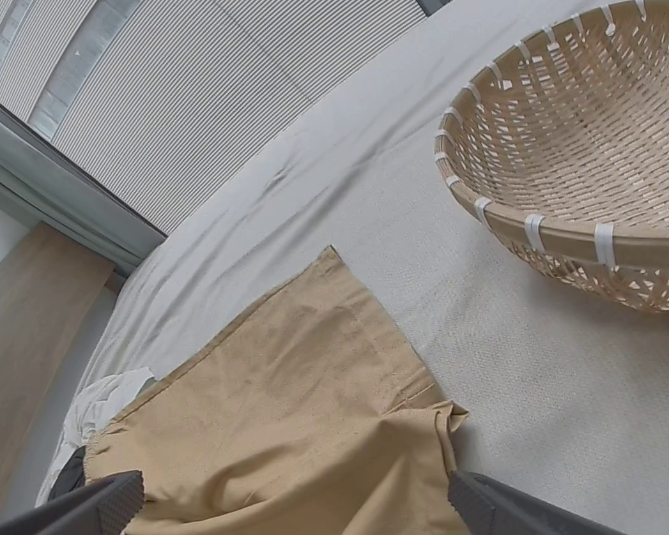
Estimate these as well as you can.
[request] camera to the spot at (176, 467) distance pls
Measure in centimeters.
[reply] 25.9
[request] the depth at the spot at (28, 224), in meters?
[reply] 1.058
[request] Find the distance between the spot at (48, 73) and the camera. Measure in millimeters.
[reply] 891
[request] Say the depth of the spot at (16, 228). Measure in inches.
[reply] 40.7
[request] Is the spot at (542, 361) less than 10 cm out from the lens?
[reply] No
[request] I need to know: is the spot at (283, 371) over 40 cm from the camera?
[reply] No
